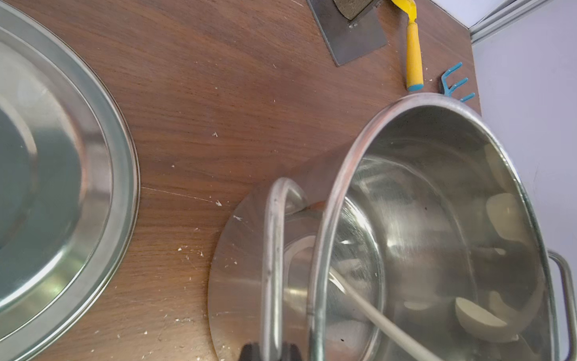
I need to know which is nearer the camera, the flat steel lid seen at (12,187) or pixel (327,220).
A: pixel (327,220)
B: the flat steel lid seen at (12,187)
A
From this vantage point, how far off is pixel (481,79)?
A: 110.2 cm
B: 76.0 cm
B
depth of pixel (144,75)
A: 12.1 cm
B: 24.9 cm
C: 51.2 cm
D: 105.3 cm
B
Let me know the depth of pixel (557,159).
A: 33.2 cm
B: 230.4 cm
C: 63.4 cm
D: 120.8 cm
C
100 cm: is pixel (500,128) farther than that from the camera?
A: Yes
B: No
B
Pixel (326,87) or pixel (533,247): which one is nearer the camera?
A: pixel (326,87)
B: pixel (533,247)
B
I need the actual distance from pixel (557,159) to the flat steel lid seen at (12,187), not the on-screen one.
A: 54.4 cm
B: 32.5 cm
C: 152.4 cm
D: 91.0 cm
D
